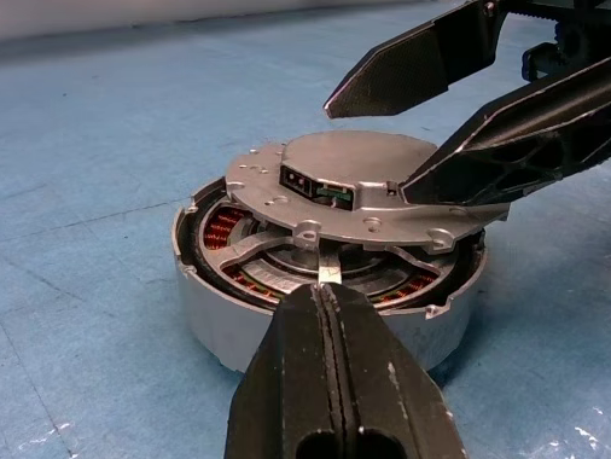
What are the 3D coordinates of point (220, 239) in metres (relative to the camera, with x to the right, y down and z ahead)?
(-0.025, 0.003, 0.137)

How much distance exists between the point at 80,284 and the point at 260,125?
174mm

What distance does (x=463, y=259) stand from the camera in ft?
0.425

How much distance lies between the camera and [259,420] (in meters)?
0.062

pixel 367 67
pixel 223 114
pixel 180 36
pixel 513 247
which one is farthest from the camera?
pixel 180 36

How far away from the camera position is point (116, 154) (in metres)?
0.261

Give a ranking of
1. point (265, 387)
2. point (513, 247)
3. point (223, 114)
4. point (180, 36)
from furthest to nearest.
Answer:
point (180, 36)
point (223, 114)
point (513, 247)
point (265, 387)

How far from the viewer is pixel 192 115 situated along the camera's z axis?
317 millimetres

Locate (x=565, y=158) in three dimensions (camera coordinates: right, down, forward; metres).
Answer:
(0.063, -0.017, 0.119)

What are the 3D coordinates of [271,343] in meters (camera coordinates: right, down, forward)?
(-0.006, 0.019, 0.077)

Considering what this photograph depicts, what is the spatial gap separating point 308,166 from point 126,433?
3.49 inches

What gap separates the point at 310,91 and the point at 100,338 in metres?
0.276

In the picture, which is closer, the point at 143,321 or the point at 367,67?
the point at 143,321

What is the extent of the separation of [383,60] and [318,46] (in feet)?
1.145

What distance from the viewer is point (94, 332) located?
148 mm

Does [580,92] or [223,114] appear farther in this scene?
[223,114]

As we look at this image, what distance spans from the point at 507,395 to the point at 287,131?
20.8 centimetres

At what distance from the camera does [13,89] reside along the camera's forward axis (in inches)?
13.83

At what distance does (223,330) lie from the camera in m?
0.118

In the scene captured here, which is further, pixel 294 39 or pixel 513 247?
pixel 294 39

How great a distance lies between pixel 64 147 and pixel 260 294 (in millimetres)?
208

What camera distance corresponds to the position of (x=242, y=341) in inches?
4.58

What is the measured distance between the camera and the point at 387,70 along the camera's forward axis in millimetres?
179
